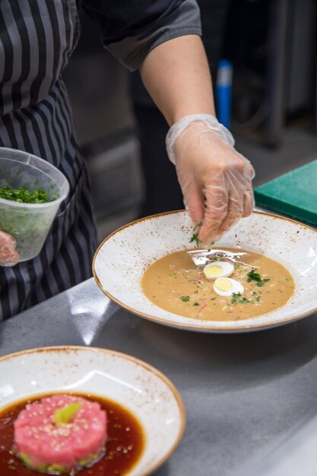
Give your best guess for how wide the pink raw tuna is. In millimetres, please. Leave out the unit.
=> 76
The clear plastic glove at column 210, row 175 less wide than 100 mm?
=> yes
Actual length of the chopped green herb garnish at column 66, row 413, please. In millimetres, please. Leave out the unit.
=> 27
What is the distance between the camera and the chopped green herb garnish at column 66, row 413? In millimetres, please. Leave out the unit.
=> 819
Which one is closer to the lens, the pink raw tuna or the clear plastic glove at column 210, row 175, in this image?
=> pink raw tuna
